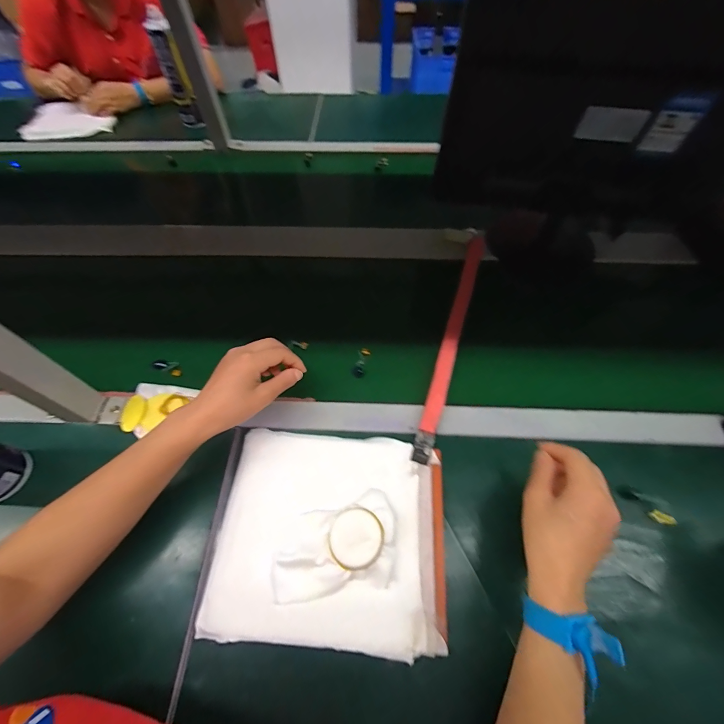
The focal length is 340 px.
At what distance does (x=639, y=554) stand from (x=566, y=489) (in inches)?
6.31

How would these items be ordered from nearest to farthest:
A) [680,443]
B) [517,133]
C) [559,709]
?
[559,709]
[680,443]
[517,133]

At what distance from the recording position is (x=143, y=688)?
1.037 ft

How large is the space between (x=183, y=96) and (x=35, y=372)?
899 mm

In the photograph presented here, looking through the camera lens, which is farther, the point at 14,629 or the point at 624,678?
the point at 624,678

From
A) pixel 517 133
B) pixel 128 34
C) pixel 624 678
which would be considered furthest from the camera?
pixel 128 34

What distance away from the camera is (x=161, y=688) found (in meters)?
0.32

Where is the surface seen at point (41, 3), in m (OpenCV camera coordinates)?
(-0.856, -0.957, 0.902)

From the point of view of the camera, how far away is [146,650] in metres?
0.33

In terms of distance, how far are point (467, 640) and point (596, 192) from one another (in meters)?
0.67

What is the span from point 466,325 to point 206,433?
0.64 m

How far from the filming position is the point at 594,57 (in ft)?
1.43

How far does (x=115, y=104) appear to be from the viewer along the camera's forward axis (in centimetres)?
97.6

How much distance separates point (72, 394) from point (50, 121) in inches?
41.71

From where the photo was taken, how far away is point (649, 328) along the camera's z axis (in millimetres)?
793

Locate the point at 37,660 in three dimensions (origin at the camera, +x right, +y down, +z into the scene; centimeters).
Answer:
(-30.2, 27.8, 31.4)

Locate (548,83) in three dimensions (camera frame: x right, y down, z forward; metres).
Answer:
(0.261, -0.390, 0.473)

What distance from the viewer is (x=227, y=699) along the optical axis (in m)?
0.31

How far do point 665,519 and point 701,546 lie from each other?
42 mm

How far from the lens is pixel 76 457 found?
1.466ft

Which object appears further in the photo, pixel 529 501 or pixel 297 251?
pixel 297 251

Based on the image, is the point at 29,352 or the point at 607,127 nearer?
the point at 29,352

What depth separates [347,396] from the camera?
488 mm
